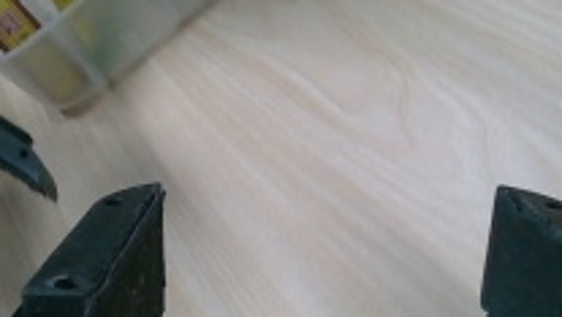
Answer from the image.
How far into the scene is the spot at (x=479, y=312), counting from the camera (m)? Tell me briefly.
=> 0.169 metres.
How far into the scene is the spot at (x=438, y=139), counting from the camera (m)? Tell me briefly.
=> 0.211 metres.
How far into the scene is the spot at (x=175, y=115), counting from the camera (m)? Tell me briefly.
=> 0.282 metres.
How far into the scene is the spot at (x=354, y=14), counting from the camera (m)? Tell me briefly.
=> 0.271 metres.
